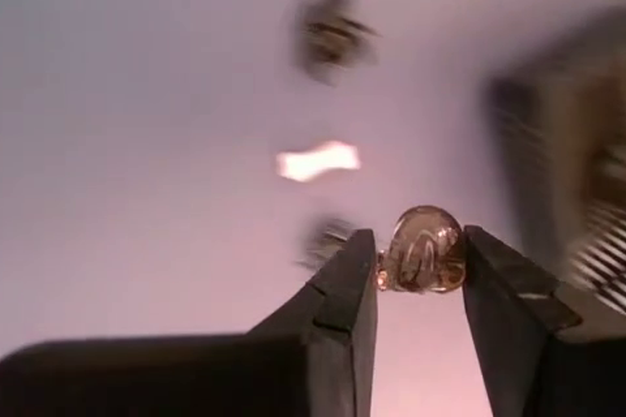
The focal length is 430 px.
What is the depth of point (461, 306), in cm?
23.2
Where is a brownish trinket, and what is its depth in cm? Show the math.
Location: (416, 254)
Edge pixels: (421, 206), (421, 292)
Size in the image = 292 - 206 = 86 px
True size: about 2.0 cm
Depth = focal length * true size / size in the image = 430 * 2.0 / 86 = 10.0 cm
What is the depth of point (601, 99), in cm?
21.1
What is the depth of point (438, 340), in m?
0.23
